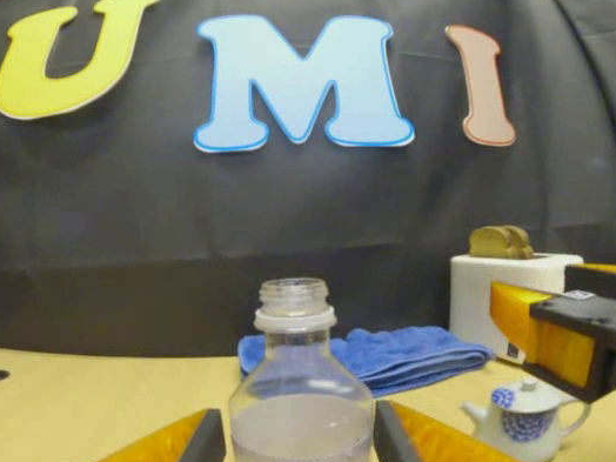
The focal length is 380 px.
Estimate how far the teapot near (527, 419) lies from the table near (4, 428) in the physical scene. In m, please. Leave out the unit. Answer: 0.525
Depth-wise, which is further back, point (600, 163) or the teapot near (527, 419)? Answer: point (600, 163)
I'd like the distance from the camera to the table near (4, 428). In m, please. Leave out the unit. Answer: 0.263
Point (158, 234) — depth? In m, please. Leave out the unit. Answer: 0.548
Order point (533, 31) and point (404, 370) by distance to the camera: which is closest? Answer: point (404, 370)
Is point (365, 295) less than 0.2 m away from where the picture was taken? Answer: No.
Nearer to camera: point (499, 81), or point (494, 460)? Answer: point (494, 460)
